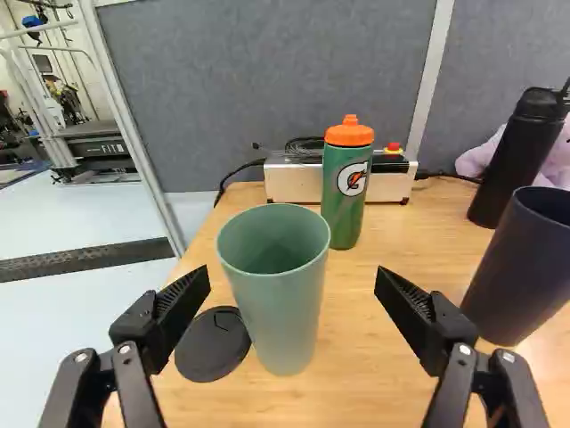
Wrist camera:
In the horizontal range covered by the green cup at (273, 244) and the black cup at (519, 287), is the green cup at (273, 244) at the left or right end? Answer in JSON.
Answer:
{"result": "left"}
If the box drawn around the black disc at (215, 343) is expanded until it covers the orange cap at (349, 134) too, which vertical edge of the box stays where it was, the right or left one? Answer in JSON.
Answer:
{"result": "left"}
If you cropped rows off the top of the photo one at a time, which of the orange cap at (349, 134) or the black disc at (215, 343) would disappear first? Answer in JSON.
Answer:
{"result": "the orange cap"}
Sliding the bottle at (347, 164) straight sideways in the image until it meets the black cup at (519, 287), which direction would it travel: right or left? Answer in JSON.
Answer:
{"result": "right"}
